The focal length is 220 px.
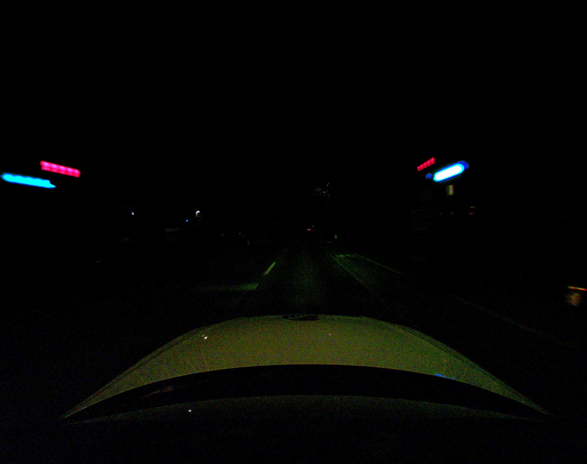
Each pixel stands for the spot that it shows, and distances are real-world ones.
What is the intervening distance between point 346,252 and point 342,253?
0.32m

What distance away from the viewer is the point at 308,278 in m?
6.91

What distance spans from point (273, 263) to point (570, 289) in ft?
28.4

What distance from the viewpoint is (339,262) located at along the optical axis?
9.47 metres

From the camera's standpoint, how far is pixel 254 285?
20.2ft

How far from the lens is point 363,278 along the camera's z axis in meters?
6.27

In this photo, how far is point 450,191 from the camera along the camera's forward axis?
27.2m

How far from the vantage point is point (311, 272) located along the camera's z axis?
785cm

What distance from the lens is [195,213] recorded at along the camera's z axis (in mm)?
52802

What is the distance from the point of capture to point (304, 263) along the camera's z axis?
10.2 m

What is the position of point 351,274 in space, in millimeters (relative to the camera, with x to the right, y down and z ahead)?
(1761, 1398, 7188)

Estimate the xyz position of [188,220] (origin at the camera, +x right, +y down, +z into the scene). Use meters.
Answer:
(-24.26, -2.29, 48.63)

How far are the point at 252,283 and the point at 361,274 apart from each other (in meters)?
3.33

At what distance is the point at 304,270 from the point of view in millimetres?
8274

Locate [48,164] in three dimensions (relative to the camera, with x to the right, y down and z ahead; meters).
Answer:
(-4.97, -1.30, 4.38)
